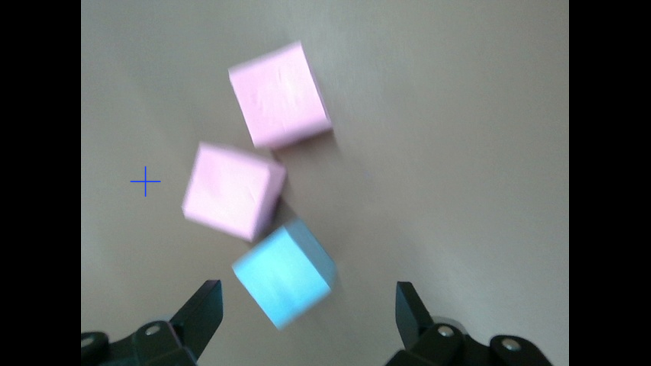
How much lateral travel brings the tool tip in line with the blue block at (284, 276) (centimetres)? Left 2.6 centimeters.
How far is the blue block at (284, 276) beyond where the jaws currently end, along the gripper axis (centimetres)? 7.9 centimeters.
